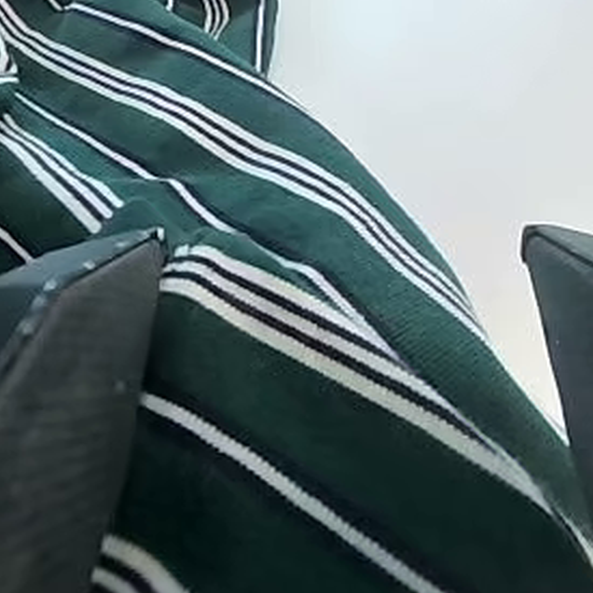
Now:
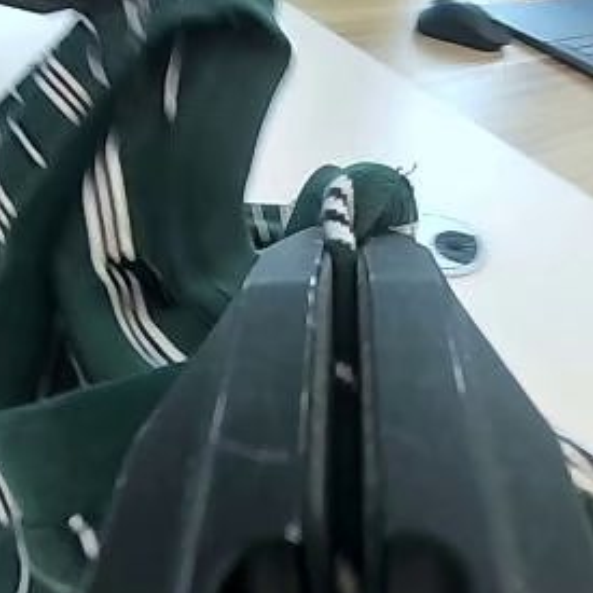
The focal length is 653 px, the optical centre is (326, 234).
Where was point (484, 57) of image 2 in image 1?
out of view
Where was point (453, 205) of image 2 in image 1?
out of view
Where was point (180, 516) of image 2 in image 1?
on the gripper
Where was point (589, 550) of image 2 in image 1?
on the gripper
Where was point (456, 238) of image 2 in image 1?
out of view
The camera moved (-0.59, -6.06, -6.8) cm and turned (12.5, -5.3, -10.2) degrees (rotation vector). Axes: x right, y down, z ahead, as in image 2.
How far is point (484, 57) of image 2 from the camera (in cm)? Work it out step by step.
In image 1: out of view, so can't triangulate
Depth: about 67.0 cm
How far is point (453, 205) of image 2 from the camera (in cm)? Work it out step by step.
In image 1: out of view, so can't triangulate
Depth: about 42.8 cm
